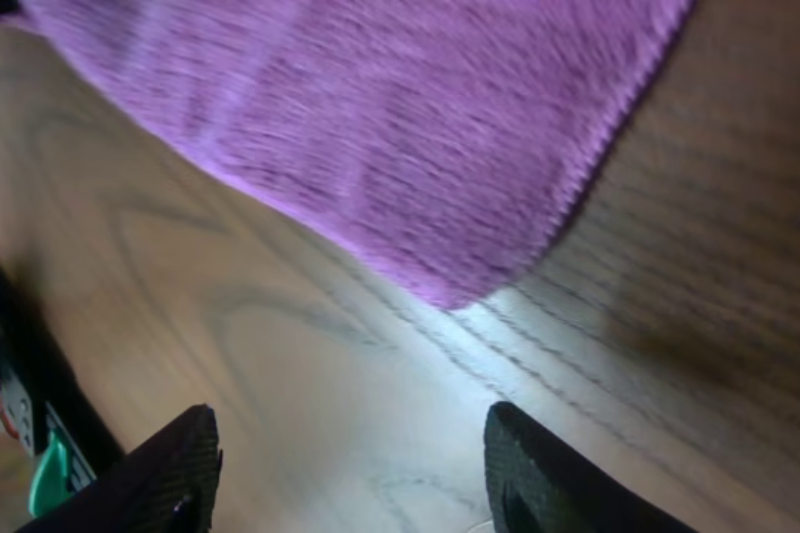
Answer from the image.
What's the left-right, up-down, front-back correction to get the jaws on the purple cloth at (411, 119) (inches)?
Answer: right 0.7 inches / up 2.1 inches / forward 2.2 inches
